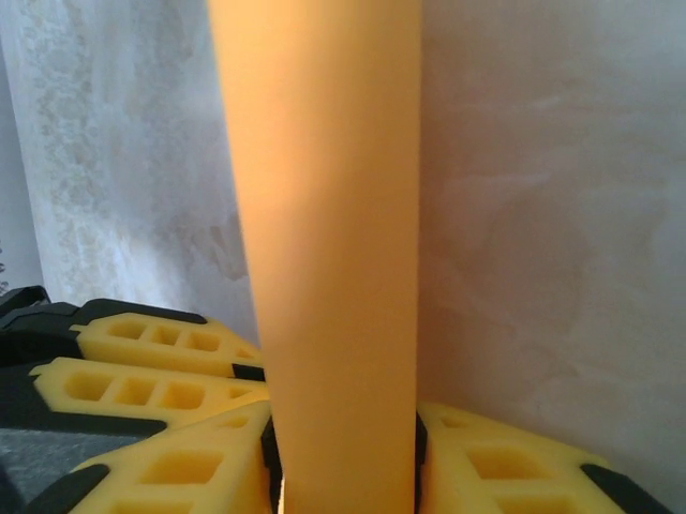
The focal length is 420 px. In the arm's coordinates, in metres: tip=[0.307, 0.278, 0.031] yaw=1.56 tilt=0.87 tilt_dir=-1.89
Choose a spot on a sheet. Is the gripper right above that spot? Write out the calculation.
Sheet: at (322, 214)
Where the gripper would land: (403, 390)
Error right in the image: about 0.016 m, ignoring height (the point only appears left of the landing spot because of the viewpoint)
Error up in the image: about 0.048 m
Image right, in the arm's axes = (cos(yaw), sin(yaw)) = (cos(1.56), sin(1.56)) = (0.011, 1.000)
Image up, in the arm's axes = (-sin(yaw), cos(yaw)) = (-1.000, 0.011)
Move = error right * image right + error up * image up = 0.016 * (0.011, 1.000) + 0.048 * (-1.000, 0.011) = (-0.048, 0.017) m
New position = tip + move = (0.307, 0.278) + (-0.048, 0.017) = (0.259, 0.295) m
Distance to move = sqrt((-0.048)^2 + 0.017^2) = 0.051 m
Lined up (within 0.02 m)? 0.051 >= 0.02, so no
